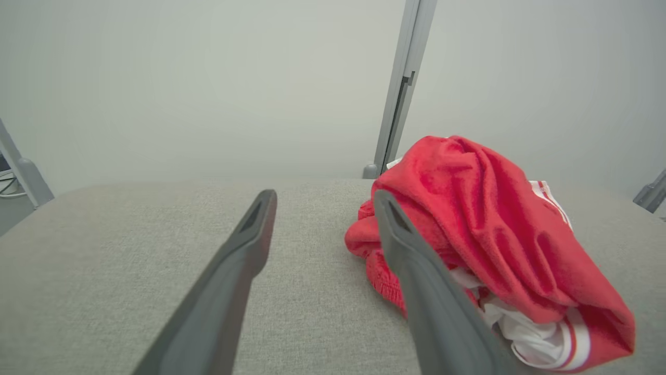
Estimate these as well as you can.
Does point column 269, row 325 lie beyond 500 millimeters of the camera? Nope.
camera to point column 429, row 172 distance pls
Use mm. About 222 millimeters.
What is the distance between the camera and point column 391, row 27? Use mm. About 557 millimeters.
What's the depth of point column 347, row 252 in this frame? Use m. About 0.30 meters.
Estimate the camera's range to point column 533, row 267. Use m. About 0.17 meters.
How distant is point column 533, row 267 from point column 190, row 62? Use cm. About 68 centimeters.
